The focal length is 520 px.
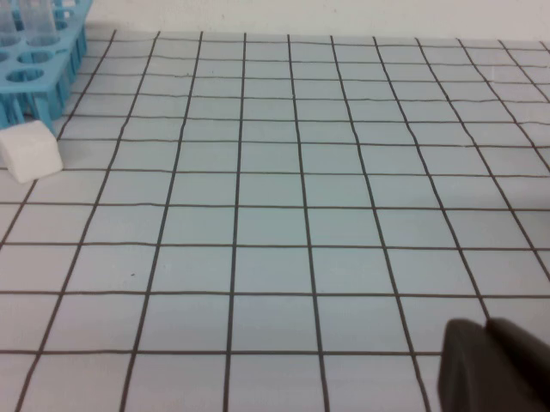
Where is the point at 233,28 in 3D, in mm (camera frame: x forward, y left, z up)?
(542, 36, 191)

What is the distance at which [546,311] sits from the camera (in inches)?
11.55

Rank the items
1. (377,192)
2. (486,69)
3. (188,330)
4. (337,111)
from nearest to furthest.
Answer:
1. (188,330)
2. (377,192)
3. (337,111)
4. (486,69)

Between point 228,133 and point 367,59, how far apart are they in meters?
0.19

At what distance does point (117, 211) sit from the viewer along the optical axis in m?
0.34

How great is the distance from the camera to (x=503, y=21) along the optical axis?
1.813ft

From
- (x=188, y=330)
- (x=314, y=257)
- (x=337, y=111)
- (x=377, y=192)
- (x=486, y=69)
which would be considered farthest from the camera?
(x=486, y=69)

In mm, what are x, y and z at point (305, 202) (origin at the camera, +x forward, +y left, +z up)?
(352, -25, 7)

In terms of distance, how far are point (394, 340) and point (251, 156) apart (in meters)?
0.18

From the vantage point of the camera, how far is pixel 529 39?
0.57 m

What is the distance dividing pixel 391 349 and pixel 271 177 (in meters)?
0.15

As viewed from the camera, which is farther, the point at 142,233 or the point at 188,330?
the point at 142,233

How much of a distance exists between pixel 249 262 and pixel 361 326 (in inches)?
2.94

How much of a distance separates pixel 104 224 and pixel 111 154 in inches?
2.94

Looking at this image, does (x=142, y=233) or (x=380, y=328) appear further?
(x=142, y=233)

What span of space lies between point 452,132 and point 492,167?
1.98 inches

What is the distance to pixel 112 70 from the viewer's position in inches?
18.58

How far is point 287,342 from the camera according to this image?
26.9cm

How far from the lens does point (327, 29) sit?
0.55 metres

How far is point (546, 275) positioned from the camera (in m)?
0.31

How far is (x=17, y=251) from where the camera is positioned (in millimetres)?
306

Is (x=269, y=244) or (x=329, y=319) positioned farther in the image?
(x=269, y=244)

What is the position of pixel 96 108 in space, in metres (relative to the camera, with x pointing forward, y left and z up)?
(0.425, 0.139, 0.085)
